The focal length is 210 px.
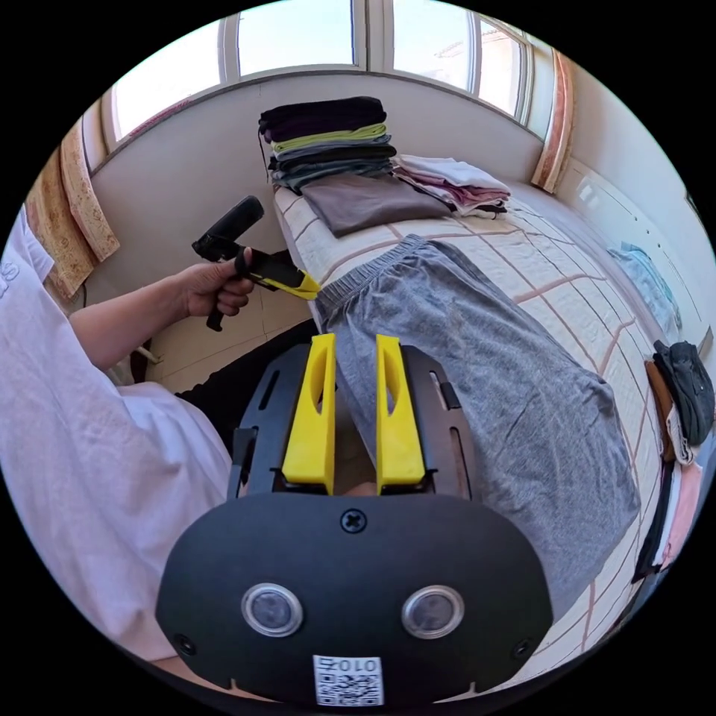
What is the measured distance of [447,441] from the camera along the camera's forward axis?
69 mm

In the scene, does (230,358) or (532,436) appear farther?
(230,358)

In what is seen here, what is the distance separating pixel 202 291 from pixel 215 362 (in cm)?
94.4

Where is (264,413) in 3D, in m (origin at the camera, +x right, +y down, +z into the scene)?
(-0.038, 0.019, 0.077)

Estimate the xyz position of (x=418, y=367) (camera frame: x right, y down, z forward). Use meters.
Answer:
(0.028, 0.001, 0.097)

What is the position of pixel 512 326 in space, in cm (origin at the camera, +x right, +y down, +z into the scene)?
(19.2, -5.0, 22.1)

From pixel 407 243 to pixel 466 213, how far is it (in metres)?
0.306

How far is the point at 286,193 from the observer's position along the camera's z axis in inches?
21.79

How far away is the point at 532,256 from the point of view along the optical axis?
14.39 inches

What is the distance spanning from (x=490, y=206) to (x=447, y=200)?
0.488ft

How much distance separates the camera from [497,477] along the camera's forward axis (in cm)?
16.1

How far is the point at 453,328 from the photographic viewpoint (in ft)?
0.726

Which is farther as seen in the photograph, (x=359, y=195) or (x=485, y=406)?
(x=359, y=195)

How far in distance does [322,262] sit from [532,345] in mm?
364

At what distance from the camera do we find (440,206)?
0.386 meters

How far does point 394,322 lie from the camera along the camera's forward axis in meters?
0.248

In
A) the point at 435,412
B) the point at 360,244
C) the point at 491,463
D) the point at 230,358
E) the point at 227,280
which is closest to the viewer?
the point at 435,412

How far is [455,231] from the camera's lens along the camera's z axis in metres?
0.378

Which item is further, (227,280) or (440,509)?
(227,280)

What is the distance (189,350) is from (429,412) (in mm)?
1404

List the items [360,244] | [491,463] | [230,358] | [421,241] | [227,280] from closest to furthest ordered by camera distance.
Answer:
[491,463] → [227,280] → [421,241] → [360,244] → [230,358]

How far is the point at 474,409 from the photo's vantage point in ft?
0.612

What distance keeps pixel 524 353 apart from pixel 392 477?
9.66 inches
